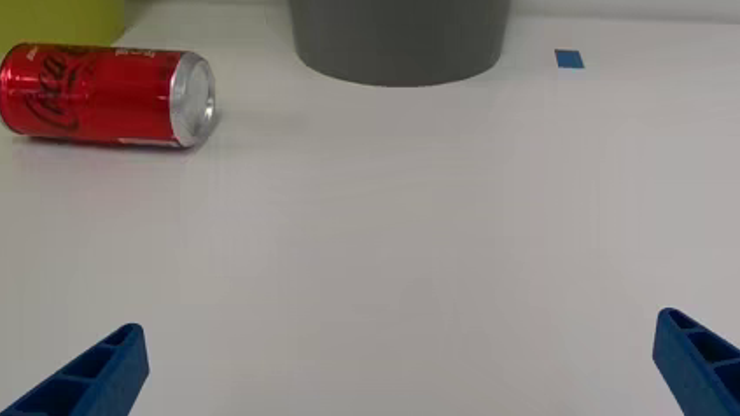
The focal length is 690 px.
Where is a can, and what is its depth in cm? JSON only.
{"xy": [93, 95], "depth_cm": 35.6}
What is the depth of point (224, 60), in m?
0.50
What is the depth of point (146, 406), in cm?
22.7
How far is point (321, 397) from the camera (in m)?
0.23
